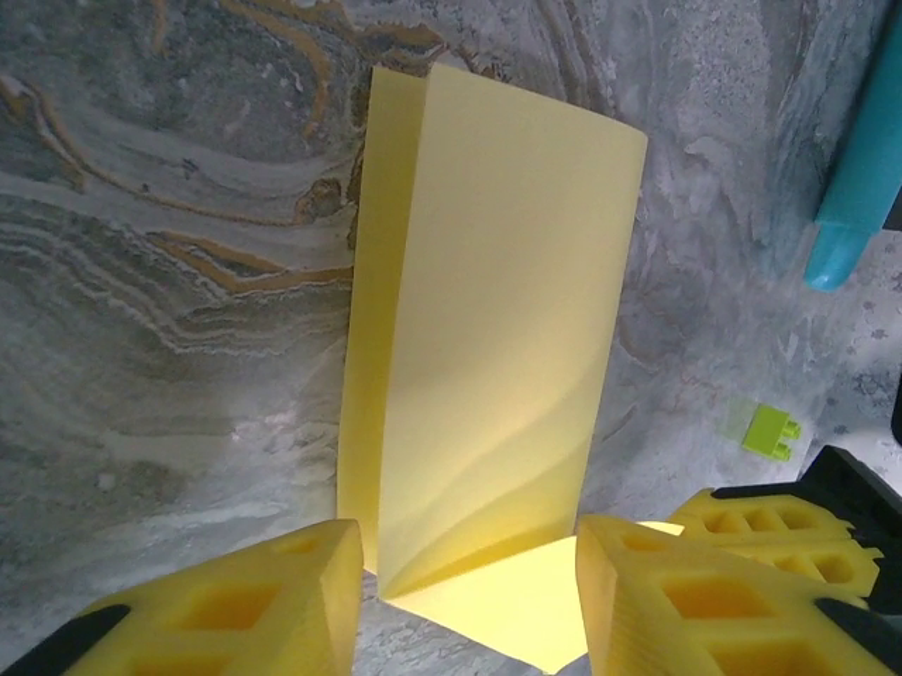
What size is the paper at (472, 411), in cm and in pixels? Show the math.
Physical span ≈ 12.6 cm
Edge pixels: (447, 626), (512, 88)
Span in the image = sqrt((512 - 447)^2 + (626 - 88)^2) = 542 px
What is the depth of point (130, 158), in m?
0.075
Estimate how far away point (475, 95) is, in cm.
10.1
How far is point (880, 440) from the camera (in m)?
0.608
